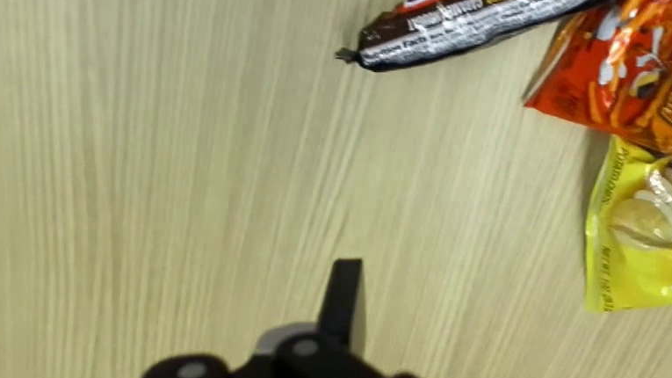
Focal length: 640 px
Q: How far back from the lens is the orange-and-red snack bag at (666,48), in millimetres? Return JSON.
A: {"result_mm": 272}
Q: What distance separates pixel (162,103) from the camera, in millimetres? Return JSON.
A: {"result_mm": 376}
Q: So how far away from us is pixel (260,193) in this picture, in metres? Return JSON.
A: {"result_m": 0.392}
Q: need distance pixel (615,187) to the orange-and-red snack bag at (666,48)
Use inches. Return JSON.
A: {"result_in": 3.2}
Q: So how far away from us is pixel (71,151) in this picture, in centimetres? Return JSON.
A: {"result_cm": 39.8}
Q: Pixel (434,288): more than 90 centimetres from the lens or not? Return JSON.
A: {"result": false}
